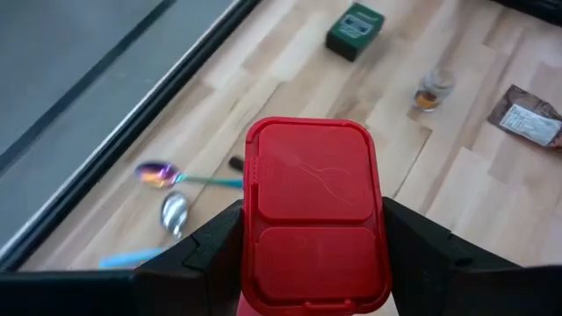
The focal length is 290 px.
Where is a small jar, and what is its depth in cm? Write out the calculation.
Position in the image: (435, 87)
Endpoints: (422, 79), (443, 98)
Span in the image = sqrt((443 - 422)^2 + (98 - 79)^2) = 28 px
True span ≈ 3.9 cm
Distance = focal length * true span / span in the image = 290 * 3.9 / 28 = 40.4 cm
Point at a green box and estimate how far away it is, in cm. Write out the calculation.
Position in the image: (356, 29)
Endpoints: (340, 18), (368, 43)
Span in the image = sqrt((368 - 340)^2 + (43 - 18)^2) = 38 px
True span ≈ 6.1 cm
Distance = focal length * true span / span in the image = 290 * 6.1 / 38 = 46.6 cm
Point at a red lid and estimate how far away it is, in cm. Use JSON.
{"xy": [317, 267], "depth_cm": 8.4}
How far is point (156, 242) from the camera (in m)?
0.37
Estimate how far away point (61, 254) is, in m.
0.37
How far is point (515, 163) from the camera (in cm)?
38.3
